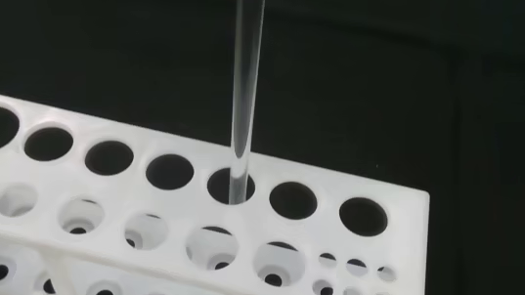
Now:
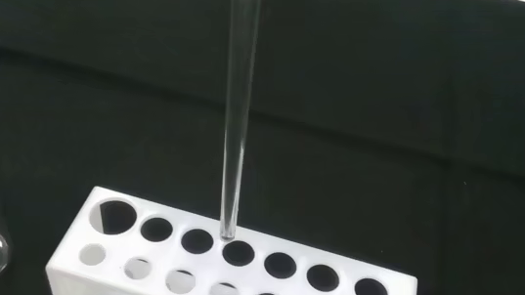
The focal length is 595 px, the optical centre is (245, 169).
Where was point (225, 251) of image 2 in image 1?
[150, 170]
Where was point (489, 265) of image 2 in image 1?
[515, 176]
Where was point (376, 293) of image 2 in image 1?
[371, 217]
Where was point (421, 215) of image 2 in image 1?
[426, 119]
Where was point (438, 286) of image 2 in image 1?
[451, 207]
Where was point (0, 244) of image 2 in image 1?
out of view
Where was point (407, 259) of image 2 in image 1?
[409, 175]
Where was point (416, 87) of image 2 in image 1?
out of view
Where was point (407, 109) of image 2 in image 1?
out of view
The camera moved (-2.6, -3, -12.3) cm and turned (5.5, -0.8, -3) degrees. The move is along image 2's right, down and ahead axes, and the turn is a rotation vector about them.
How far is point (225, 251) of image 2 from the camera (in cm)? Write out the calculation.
In image 1: (150, 170)
Lens distortion: small
With the camera's turn undone = (150, 170) rotated by (-5.5, 0.8, 3) degrees = (157, 222)
Shift in x = 157 − 225 = -68 px
Pixels from centre = 157 − 245 = -88 px
Depth = (focal length × move right − pixels from centre × move ahead) / shift = (595 × (-2.6) − (-88) × (-12.3)) / (-68) = (-1547 − 1082.4) / (-68) = -2629.4 / (-68) = 38.7 cm
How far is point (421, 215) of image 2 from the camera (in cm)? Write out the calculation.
In image 1: (426, 119)
Lens distortion: small
With the camera's turn undone = (426, 119) rotated by (-5.5, 0.8, 3) degrees = (435, 186)
Shift in y = 186 − 215 = -29 px
Pixels from centre = 186 − 169 = 17 px
Depth = (focal length × move down − pixels from centre × move ahead) / shift = (595 × (-3) − 17 × (-12.3)) / (-29) = (-1785 − (-209.1)) / (-29) = -1575.9 / (-29) = 54.3 cm
